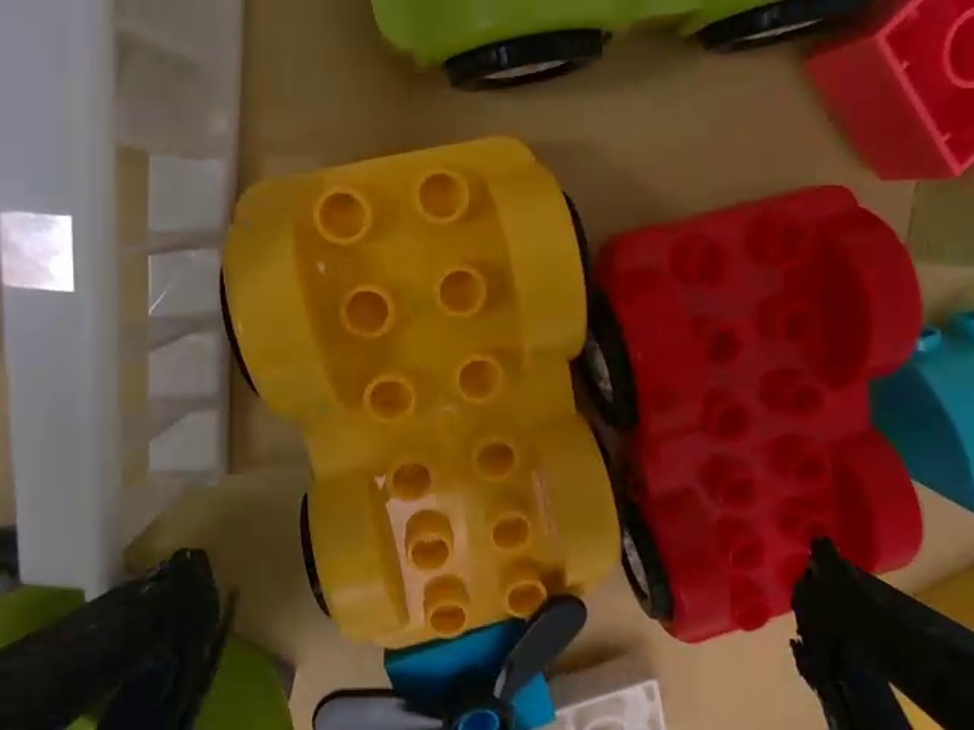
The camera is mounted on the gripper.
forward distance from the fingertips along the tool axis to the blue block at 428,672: 0.6 in.
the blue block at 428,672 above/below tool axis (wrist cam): 1.6 in down.
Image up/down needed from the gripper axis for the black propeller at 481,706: Down.
